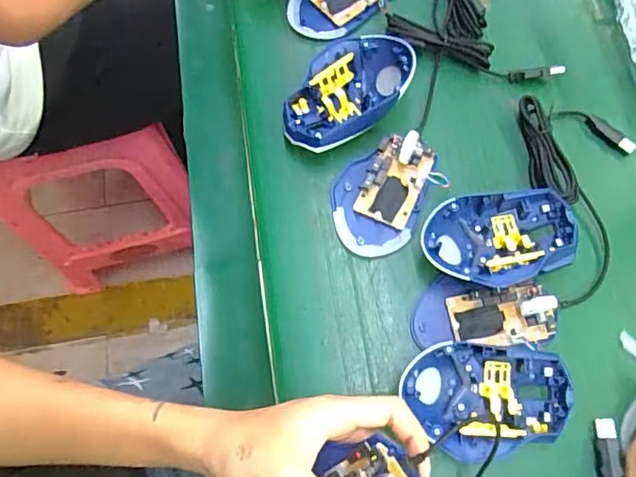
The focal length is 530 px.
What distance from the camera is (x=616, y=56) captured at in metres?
0.466

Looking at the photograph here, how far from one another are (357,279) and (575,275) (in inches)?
6.76

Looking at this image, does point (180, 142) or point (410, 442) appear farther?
point (180, 142)

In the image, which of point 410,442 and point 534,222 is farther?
point 534,222

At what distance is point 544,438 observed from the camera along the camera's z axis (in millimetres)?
346

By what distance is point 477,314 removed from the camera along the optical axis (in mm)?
392

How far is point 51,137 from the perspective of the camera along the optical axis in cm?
73.1

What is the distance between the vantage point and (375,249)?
0.420 meters

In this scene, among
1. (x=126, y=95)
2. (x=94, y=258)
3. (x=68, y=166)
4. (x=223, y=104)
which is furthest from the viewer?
(x=94, y=258)

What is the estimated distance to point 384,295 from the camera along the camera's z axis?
411 millimetres

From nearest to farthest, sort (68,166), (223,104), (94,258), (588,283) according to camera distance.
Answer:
(588,283), (223,104), (68,166), (94,258)

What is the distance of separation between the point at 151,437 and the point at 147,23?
0.540 m

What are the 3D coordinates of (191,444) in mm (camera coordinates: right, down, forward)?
(-74, 122, 321)

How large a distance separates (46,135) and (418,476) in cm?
64.8

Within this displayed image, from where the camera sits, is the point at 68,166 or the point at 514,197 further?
the point at 68,166

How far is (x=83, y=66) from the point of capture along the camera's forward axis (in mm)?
651

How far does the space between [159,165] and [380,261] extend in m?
0.566

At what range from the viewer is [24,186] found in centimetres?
84.5

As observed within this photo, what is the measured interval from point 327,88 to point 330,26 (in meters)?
0.082

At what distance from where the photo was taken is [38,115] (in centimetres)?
67.1

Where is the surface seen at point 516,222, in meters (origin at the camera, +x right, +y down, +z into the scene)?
(0.158, -0.013, 0.408)

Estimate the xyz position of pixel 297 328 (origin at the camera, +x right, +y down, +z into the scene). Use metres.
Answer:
(-0.014, 0.068, 0.400)

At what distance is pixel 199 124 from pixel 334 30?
0.151m
